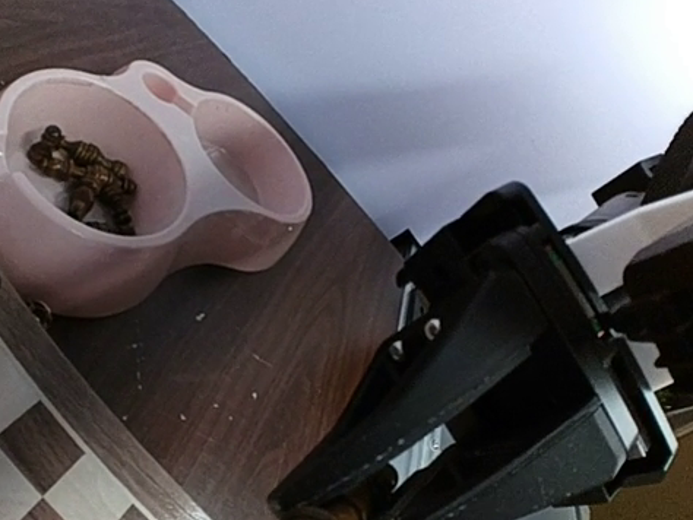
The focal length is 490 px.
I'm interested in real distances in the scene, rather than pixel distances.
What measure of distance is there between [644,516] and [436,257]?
118.93 inches

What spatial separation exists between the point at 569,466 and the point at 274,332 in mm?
290

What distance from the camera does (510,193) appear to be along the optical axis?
0.136 m

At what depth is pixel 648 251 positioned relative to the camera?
8.9cm

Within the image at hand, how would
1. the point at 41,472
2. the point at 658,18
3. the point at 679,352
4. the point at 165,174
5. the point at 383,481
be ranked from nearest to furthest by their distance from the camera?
1. the point at 679,352
2. the point at 383,481
3. the point at 41,472
4. the point at 165,174
5. the point at 658,18

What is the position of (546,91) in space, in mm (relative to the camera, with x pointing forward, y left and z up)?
(596, -265, 227)

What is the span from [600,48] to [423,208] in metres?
0.341

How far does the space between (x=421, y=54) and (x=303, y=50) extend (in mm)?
158

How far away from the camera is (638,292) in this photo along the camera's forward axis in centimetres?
9.2

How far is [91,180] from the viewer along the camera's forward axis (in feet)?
0.913

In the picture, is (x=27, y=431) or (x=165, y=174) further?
(x=165, y=174)

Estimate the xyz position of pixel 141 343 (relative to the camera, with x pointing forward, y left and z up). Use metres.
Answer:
(0.266, 0.119, -0.048)

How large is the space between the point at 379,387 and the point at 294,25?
597 mm

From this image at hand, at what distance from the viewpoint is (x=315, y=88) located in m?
0.651

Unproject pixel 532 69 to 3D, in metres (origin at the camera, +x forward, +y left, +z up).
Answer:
(0.587, -0.245, 0.253)

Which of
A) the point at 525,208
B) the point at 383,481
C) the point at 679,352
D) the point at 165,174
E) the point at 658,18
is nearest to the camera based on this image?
the point at 679,352

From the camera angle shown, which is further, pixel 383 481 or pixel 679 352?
pixel 383 481

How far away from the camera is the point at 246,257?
0.373 metres

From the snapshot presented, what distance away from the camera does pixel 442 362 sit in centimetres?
10.9

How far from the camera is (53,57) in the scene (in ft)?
1.083

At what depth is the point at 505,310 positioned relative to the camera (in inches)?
4.53

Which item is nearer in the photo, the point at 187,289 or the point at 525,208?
the point at 525,208

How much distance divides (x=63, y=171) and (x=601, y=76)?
62.6 centimetres
